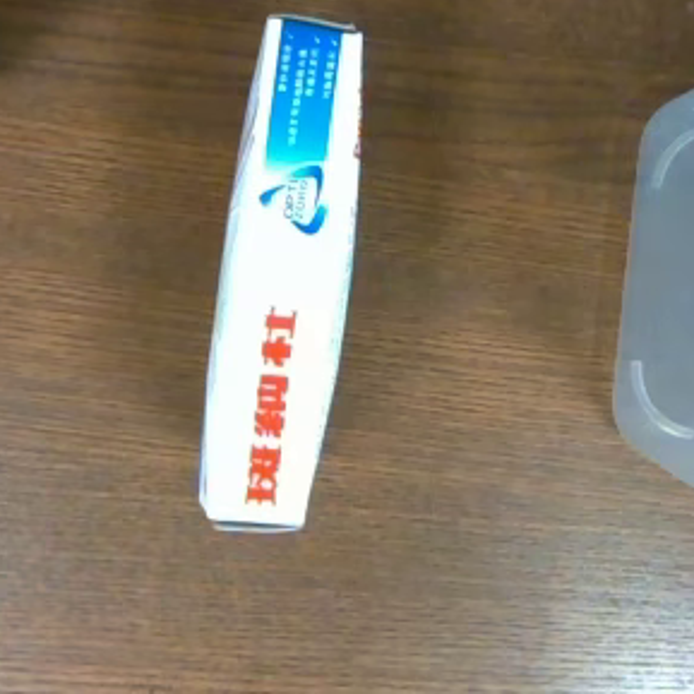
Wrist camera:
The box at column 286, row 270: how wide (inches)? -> 1.2 in
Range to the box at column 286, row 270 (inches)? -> 7.4 in
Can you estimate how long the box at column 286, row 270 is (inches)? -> 4.8 in
